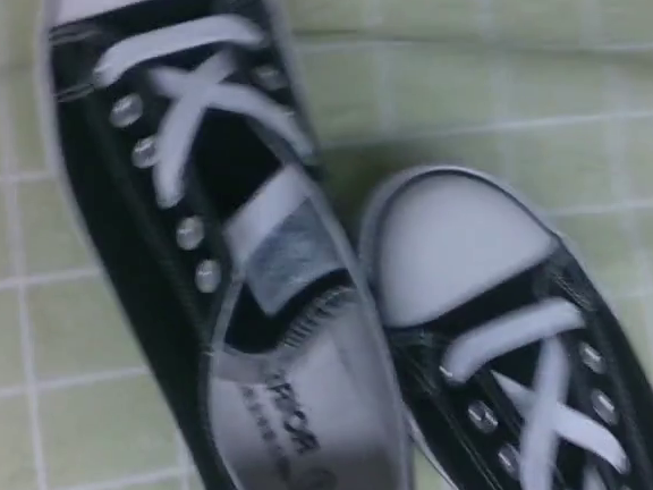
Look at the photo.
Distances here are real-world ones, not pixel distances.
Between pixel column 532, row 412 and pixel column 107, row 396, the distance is 157 millimeters.
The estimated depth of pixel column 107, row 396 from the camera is 384 millimeters.
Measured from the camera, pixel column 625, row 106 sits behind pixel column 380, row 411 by 71 millimeters.
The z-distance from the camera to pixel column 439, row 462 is 352 millimeters.
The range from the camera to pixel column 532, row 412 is 332 millimeters.
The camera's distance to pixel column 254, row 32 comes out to 360 millimeters.
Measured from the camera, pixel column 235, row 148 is 331 millimeters away.
